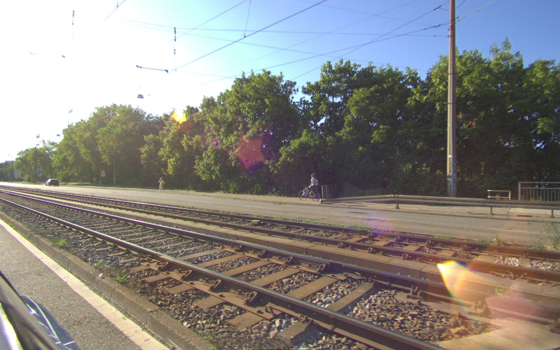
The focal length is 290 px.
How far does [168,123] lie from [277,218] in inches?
1899

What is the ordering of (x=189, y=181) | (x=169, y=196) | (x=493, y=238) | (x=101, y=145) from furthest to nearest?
(x=101, y=145) > (x=189, y=181) > (x=169, y=196) > (x=493, y=238)

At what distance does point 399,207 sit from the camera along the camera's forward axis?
1719 centimetres

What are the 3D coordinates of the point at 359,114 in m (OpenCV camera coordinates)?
(6.14, -4.22, 21.30)

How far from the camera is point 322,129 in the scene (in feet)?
79.7

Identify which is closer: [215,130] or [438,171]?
[438,171]

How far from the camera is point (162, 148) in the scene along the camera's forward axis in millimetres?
45829

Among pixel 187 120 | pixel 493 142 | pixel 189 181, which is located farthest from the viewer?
pixel 187 120

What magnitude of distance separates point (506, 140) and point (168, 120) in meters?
49.1

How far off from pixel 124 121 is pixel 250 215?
174 feet

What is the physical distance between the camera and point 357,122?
22.3 meters

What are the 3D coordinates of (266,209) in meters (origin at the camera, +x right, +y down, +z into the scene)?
(-0.56, 2.15, 18.03)

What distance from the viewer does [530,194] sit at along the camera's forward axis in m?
16.1

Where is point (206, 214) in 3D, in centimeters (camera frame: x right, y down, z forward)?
(-345, 195, 1447)

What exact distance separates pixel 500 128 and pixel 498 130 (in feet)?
1.81

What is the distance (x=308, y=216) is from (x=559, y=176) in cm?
1612

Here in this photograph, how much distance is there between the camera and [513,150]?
20.5 metres

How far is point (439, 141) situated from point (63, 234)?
20069mm

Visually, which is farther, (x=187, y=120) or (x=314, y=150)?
(x=187, y=120)

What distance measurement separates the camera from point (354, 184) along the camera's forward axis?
70.2ft

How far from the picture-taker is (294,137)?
29.4 meters

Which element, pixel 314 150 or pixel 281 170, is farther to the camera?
pixel 281 170

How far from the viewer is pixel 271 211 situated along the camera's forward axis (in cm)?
1697
